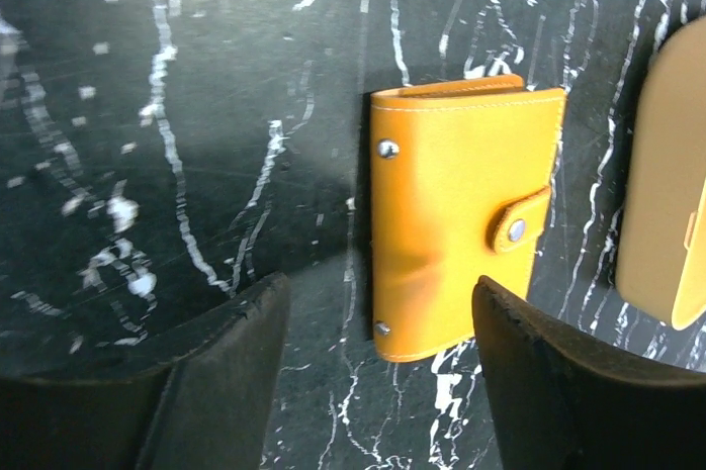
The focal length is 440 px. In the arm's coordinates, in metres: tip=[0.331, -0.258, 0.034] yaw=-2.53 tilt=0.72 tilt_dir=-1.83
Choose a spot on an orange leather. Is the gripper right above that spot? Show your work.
Orange leather: pixel (472, 128)
Spot straight below the gripper: (350, 260)
Gap right in the picture ≈ 0.035 m
Gap up in the picture ≈ 0.050 m
Picture right, in the arm's axes = (cos(yaw), sin(yaw)) = (cos(-2.53), sin(-2.53)) = (-0.819, -0.574)
Picture up, in the arm's axes = (-sin(yaw), cos(yaw)) = (0.574, -0.819)
Move = gap right × picture right + gap up × picture up = 0.035 × (-0.819, -0.574) + 0.050 × (0.574, -0.819) = (0.000, -0.061) m
Goal = tip + move = (0.331, -0.258) + (0.000, -0.061) = (0.331, -0.319) m
Distance to move = √(0.000² + (-0.061)²) = 0.061 m
Lined up (within 0.02 m)? 0.061 ≥ 0.02, so no
